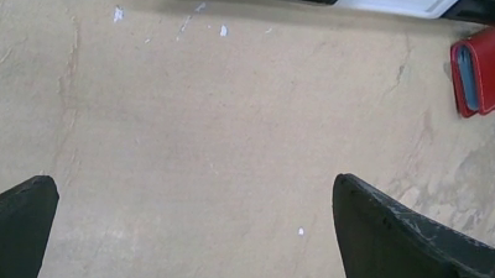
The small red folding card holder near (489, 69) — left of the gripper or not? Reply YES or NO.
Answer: NO
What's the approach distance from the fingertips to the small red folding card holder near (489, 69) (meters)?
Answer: 0.246 meters
